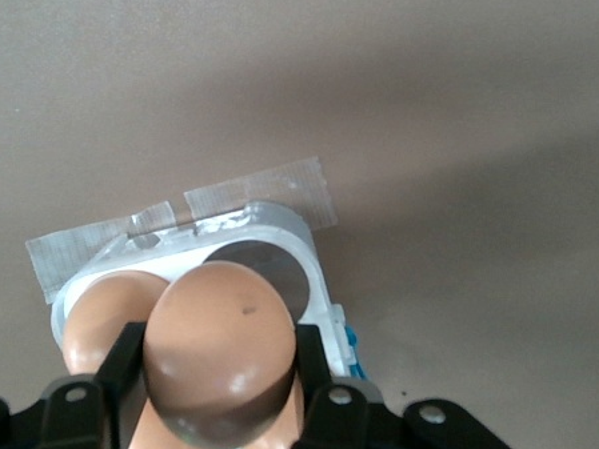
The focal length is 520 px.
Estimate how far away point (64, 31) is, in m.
0.198
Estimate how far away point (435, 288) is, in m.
0.216
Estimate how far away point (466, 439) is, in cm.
10.0
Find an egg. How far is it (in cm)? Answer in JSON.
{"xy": [220, 341], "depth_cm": 13.2}
